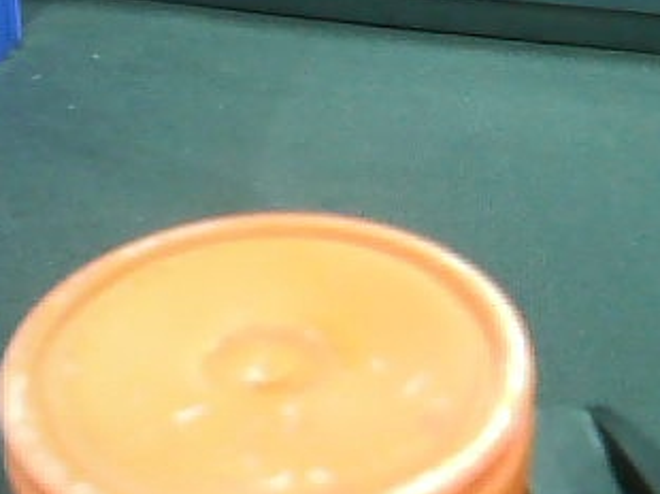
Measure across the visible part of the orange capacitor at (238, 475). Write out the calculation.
Real size ≈ 4.1 cm
Edge pixels: (7, 475), (531, 475)
Apparent size = 531 - 7 = 524 px
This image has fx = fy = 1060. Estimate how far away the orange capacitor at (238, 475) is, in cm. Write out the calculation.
Distance = focal length × real size / apparent size = 1060 × 4.1 / 524 = 8.3 cm
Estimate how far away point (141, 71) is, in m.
0.946
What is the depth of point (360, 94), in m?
0.916
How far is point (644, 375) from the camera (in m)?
0.584
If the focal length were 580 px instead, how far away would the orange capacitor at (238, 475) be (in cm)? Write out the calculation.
Distance = focal length × real size / apparent size = 580 × 4.1 / 524 = 4.5 cm
